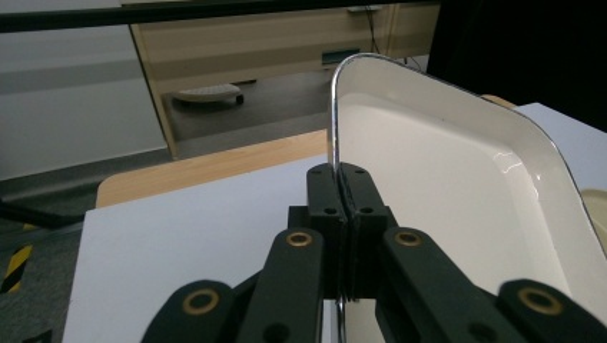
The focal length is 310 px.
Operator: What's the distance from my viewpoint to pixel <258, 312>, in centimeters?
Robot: approximately 5.1 cm
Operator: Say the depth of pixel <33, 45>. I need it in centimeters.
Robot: approximately 102.6 cm
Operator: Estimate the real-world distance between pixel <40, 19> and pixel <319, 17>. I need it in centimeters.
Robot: approximately 100.1 cm
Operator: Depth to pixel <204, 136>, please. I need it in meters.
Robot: approximately 1.607 m
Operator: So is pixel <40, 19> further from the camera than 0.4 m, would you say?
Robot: yes
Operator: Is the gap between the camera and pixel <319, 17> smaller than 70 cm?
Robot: no
